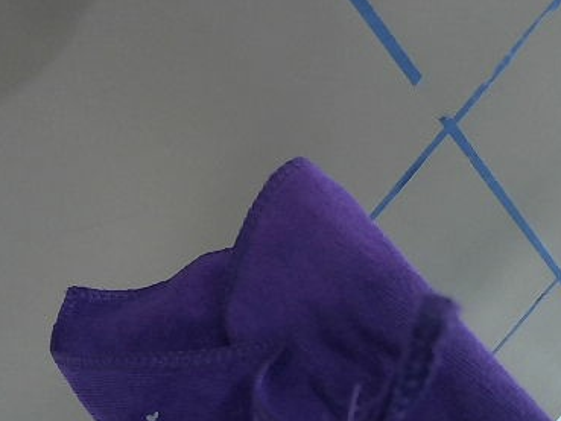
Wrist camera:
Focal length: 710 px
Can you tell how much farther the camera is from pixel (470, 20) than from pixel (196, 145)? 9.3 cm.
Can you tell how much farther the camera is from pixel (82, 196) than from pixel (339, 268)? 20.2 cm.
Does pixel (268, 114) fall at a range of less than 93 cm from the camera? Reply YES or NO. YES.
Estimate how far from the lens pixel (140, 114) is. 42.6 cm.
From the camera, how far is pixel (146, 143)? 44.0 cm.
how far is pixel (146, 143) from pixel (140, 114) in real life 2.1 cm.
